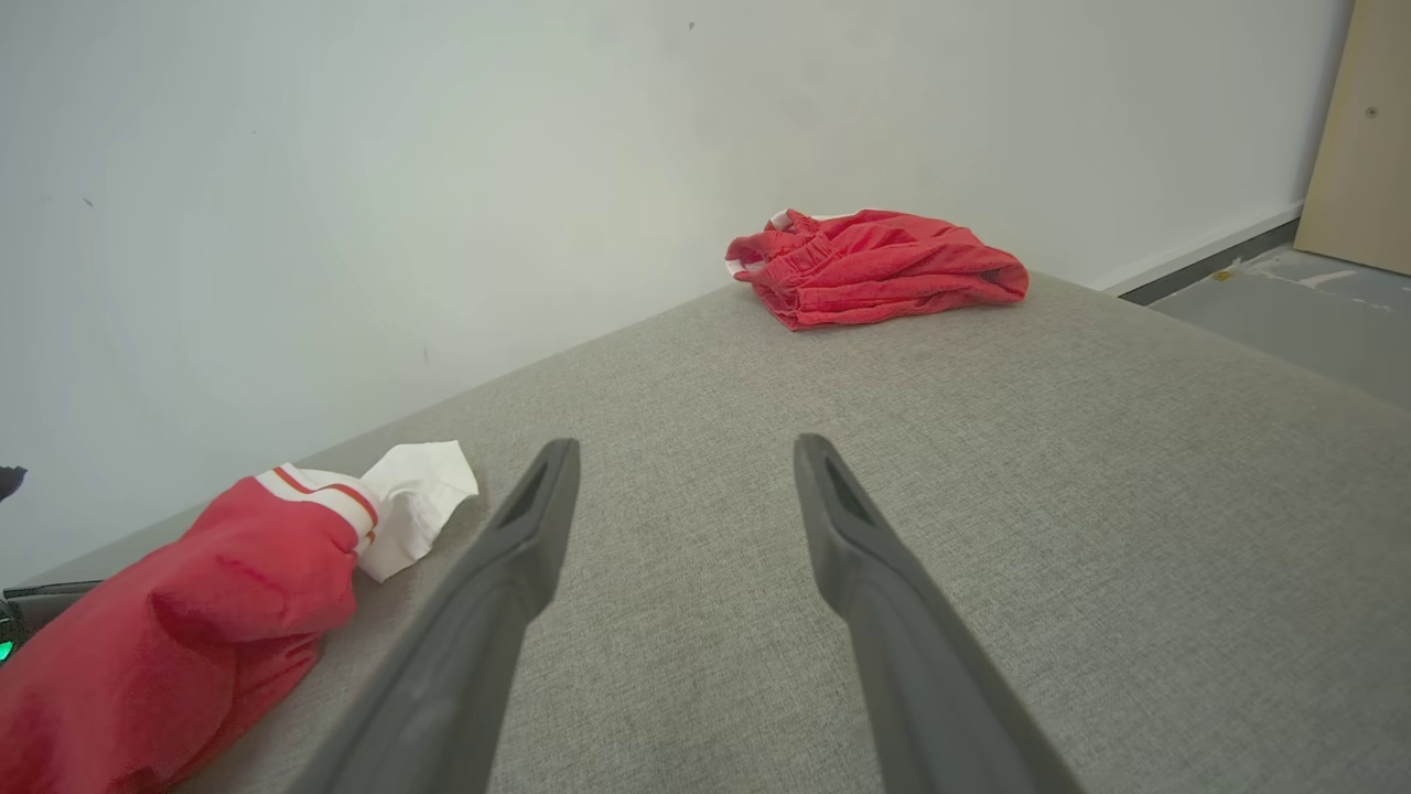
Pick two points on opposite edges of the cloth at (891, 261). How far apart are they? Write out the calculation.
Physical size ≈ 18.5 cm
Edge pixels: (732, 274), (1004, 252)
Apparent size = √((1004 - 732)² + (274 - 252)²) = 273 px
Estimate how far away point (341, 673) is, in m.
0.22
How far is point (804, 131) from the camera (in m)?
0.58
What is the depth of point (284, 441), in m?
0.59
